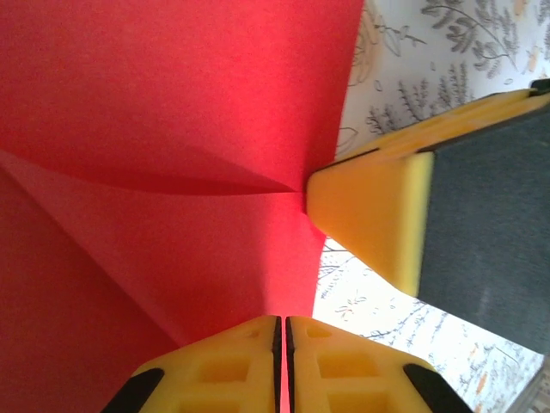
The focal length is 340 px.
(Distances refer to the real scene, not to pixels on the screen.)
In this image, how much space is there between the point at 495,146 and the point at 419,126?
4.4 centimetres

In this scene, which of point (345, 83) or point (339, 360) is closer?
point (339, 360)

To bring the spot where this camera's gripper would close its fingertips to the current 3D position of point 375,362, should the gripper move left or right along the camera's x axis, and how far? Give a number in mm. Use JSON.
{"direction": "right", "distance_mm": 17}

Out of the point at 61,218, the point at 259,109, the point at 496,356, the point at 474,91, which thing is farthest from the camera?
the point at 496,356

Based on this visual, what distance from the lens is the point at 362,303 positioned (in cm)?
13.9

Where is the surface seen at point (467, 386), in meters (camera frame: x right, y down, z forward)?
(0.156, 0.148, 0.273)

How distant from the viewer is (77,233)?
0.065m

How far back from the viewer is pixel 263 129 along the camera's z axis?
8.8 centimetres

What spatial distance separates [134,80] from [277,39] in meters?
0.039

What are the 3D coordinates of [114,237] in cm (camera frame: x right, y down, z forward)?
(-3.4, 0.6, 7.0)

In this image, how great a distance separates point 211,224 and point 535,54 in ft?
0.783

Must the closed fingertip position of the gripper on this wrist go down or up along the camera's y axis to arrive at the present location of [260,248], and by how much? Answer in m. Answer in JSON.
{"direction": "up", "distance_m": 0.023}

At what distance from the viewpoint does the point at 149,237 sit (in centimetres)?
7.5

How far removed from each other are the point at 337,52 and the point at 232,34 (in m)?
0.036

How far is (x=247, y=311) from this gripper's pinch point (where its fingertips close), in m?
0.012

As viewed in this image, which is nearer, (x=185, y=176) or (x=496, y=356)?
(x=185, y=176)

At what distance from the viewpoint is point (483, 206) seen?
0.069 m

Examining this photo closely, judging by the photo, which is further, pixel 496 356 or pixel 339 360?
pixel 496 356

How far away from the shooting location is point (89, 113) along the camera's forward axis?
6.2 cm

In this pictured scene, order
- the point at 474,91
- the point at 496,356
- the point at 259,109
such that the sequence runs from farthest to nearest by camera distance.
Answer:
1. the point at 496,356
2. the point at 474,91
3. the point at 259,109

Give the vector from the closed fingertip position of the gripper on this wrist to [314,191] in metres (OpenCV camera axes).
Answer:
(0.009, -0.039, 0.006)

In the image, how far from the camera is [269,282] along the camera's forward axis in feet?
0.331

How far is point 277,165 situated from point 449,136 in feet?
0.142

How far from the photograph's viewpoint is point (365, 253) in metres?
0.087

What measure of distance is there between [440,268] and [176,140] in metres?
0.066

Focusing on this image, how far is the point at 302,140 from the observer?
0.321 ft

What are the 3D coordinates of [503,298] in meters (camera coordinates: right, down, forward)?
(0.050, 0.021, 0.074)
